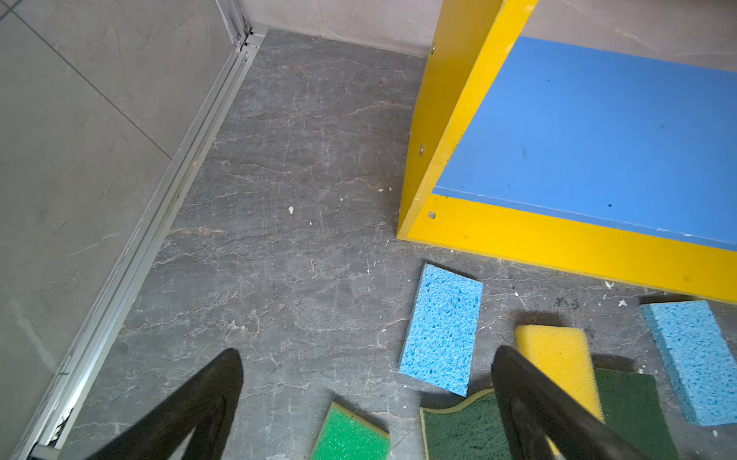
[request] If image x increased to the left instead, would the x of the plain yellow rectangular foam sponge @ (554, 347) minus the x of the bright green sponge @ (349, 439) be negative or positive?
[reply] negative
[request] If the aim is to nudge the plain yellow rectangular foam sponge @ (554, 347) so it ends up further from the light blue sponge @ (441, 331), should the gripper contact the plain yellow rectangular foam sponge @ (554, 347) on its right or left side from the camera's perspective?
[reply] left
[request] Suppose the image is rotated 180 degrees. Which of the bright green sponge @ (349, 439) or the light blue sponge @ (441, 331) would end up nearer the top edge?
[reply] the bright green sponge
